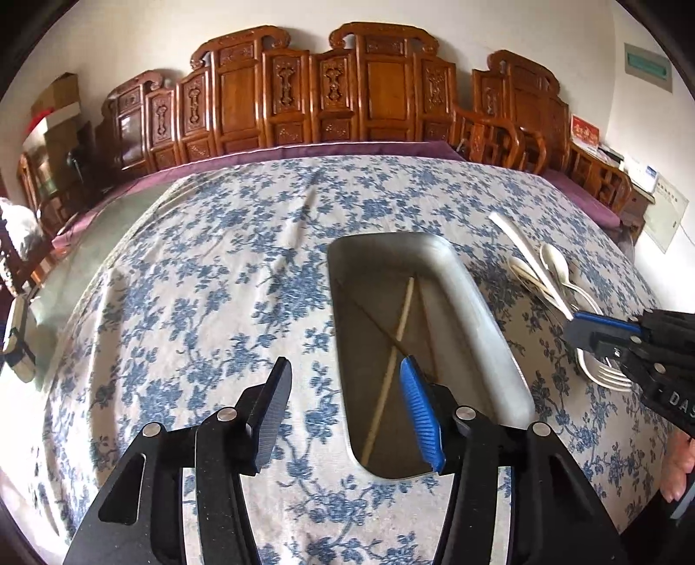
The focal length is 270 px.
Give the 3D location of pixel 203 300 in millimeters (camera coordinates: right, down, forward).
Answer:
(-160, 6, 267)

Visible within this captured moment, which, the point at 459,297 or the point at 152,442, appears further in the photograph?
the point at 459,297

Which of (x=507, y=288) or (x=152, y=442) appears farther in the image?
(x=507, y=288)

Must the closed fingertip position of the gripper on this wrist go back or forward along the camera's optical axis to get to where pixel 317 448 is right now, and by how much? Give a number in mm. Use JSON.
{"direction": "forward", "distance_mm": 38}

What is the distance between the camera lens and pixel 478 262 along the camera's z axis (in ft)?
1.009

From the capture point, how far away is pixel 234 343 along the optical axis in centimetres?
23.1

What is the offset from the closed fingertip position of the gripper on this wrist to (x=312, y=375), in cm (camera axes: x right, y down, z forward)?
(-2.8, 3.0, 7.9)

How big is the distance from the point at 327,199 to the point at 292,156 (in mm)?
675

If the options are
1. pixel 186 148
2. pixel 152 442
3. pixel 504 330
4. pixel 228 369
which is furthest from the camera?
pixel 186 148

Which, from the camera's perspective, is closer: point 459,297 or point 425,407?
point 425,407

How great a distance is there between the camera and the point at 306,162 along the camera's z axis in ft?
1.823

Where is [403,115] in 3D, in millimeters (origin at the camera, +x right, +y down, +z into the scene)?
(263, -836, 1017)

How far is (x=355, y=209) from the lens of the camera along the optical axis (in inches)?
15.42

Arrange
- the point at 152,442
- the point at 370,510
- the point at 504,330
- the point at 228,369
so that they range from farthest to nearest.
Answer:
the point at 504,330 > the point at 228,369 > the point at 370,510 > the point at 152,442

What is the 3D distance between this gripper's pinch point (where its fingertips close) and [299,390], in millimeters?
89

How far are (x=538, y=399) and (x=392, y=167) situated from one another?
510 mm

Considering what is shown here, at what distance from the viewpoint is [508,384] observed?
0.522 feet

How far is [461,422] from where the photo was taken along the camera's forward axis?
72 mm

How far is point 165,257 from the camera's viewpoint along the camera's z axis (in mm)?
327

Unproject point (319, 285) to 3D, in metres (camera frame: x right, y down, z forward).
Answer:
(-0.029, -0.011, 0.280)

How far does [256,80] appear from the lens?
0.890 metres

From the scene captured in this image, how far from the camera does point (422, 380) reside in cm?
9.9

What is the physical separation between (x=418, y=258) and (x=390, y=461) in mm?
193

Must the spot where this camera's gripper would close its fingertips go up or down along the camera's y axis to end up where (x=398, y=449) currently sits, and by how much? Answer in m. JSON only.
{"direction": "down", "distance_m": 0.075}

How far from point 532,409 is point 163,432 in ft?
0.626

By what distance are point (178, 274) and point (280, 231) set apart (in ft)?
0.501

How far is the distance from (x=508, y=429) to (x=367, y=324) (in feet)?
0.584
